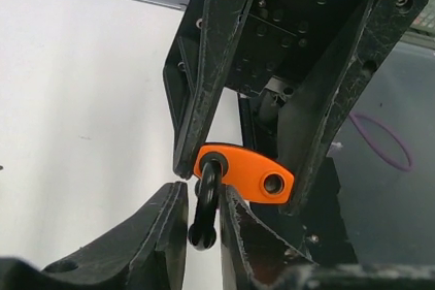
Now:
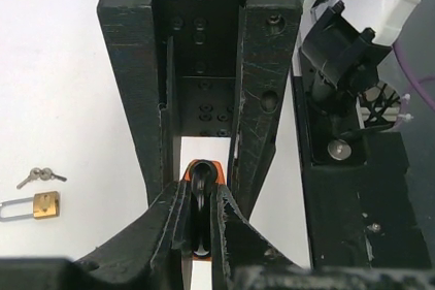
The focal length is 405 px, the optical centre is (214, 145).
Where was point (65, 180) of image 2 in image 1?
[1, 168]
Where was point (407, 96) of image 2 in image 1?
hidden
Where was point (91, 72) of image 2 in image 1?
[38, 64]
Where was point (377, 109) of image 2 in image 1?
hidden
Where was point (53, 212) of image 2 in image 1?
out of view
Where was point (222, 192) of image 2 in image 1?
on the gripper
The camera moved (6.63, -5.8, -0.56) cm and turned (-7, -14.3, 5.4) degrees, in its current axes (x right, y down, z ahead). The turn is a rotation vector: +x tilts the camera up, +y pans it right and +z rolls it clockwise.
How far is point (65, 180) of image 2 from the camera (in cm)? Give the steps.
In image 1: (1, 168)
Lens distortion: small
With the camera's turn undone = (1, 168) rotated by (7, 14.3, -5.4) degrees = (118, 132)
Disparity in x = 118 - 65 = 53 px
Pixels from centre = 118 - 214 = -96 px
Depth = (focal length · move right - pixels from centre · move ahead) / disparity = (405 · 6.63 - (-96) · (-0.56)) / 53 = (2685.15 - 53.76) / 53 = 2631.39 / 53 = 49.6 cm
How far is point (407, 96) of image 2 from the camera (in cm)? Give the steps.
In image 1: hidden, so can't triangulate
Depth by eye ≈ 57.0 cm
